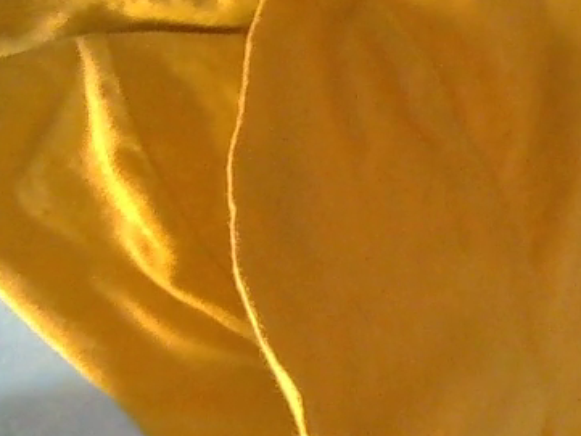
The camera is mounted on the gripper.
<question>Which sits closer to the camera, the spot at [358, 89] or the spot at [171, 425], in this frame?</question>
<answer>It looks like the spot at [358, 89] is nearer.</answer>
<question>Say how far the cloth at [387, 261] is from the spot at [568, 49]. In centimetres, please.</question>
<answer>Straight line: 10.1 cm.</answer>
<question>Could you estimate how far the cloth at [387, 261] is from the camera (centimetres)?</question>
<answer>Roughly 21.4 cm.</answer>
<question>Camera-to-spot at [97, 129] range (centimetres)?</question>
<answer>Around 20.5 cm.</answer>
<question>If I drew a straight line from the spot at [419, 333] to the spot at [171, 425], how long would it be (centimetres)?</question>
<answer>Best guess: 10.3 cm.</answer>
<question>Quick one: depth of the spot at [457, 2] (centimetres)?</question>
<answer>Looks like 21.1 cm.</answer>
